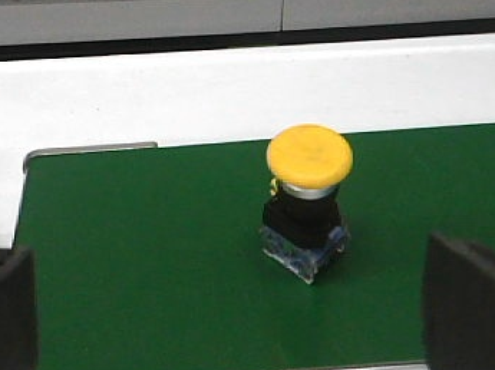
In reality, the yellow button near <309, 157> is four centimetres wide.
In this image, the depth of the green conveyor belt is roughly thirty-five centimetres.
